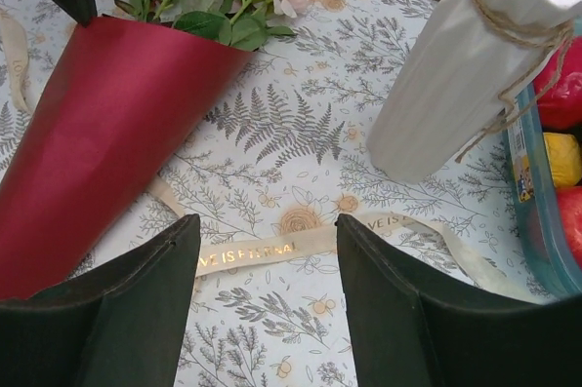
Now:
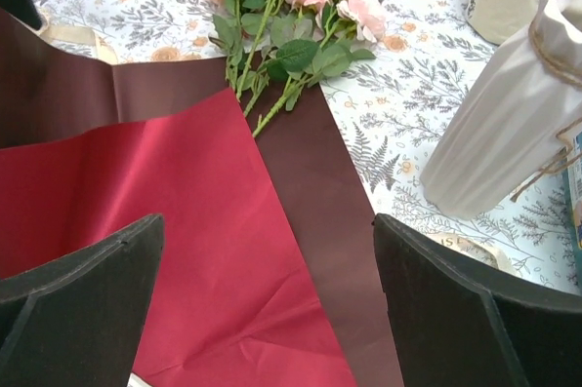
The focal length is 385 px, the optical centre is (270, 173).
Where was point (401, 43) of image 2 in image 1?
[339, 1]
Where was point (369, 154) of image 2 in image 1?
[313, 123]
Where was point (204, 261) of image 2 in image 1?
hidden
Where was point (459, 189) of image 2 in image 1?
[405, 155]
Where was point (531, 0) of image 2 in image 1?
out of view
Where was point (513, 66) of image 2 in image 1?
[454, 25]
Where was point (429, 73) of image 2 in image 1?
[369, 33]
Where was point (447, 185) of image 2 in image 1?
[394, 151]
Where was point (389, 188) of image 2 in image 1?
[336, 158]
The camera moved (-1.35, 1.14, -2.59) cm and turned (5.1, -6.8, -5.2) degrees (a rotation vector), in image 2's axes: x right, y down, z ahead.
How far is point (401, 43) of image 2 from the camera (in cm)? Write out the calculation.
Match in image 1: (339, 1)
Lens distortion: small
With the camera's turn undone = (339, 1) rotated by (-5.1, 6.8, 5.2) degrees = (398, 45)
Parallax in x = 398 - 401 = -3 px, too small to triangulate
Depth by eye: about 52.2 cm
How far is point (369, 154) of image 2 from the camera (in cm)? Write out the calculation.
Match in image 1: (313, 123)
Lens distortion: small
With the camera's turn undone = (313, 123) rotated by (-5.1, 6.8, 5.2) degrees = (362, 163)
Parallax in y = 163 - 154 = 9 px, too small to triangulate
Depth by eye: about 44.7 cm
